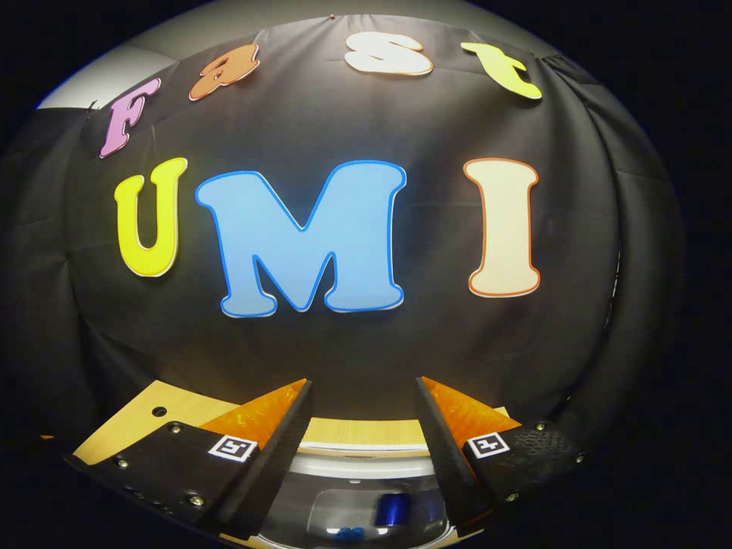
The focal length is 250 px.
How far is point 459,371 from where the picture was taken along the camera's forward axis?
1.596 ft

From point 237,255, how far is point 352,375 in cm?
34.8

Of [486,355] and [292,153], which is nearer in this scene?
[292,153]

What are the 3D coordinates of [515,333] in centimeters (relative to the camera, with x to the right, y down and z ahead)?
(34.1, 15.0, 46.7)

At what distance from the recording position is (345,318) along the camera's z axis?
1.401 ft

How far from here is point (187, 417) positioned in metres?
0.42

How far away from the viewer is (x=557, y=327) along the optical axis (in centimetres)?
45.8

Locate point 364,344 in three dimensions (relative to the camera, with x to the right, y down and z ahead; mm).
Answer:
(-2, 150, 446)

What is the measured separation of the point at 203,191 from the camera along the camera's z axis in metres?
0.36

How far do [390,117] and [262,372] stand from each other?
63.8 centimetres

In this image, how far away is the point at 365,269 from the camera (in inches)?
15.84

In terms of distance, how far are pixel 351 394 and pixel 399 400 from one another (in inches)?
4.55

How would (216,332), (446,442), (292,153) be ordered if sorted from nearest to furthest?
1. (446,442)
2. (292,153)
3. (216,332)

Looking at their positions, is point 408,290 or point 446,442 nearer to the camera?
point 446,442

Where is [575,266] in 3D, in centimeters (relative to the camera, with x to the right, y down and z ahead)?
(50.0, -2.6, 42.6)

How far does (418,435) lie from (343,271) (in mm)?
505

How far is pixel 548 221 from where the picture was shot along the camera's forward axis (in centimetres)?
41.2

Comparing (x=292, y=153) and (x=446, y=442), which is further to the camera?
(x=292, y=153)

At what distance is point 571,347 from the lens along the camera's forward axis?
459mm

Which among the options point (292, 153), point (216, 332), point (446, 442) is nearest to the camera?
point (446, 442)

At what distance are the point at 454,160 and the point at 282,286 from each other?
40.3cm

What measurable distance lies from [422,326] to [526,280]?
9.88 inches

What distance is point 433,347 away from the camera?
46.0 cm
